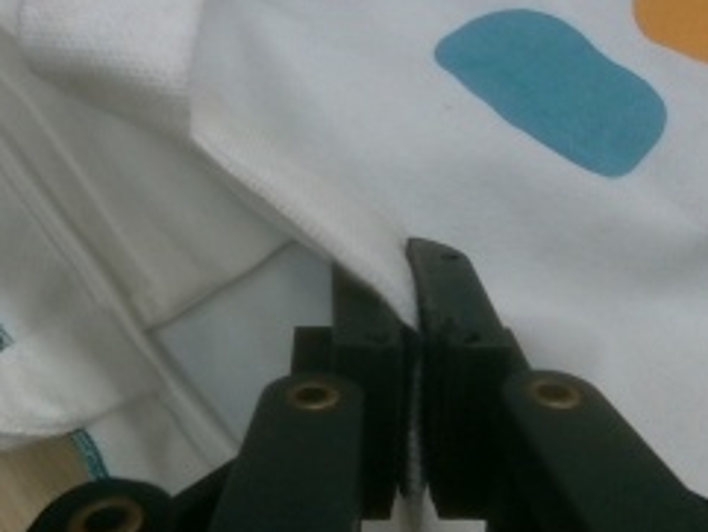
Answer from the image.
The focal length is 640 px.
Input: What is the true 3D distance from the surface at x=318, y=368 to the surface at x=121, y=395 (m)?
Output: 0.084 m
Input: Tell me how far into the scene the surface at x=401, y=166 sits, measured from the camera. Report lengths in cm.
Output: 18.9 cm
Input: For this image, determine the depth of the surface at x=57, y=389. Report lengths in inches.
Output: 5.6 in
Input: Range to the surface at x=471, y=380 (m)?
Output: 0.079 m
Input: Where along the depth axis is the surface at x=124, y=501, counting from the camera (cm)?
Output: 6.0 cm
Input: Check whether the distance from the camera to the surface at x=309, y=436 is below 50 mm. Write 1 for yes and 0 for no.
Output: 0
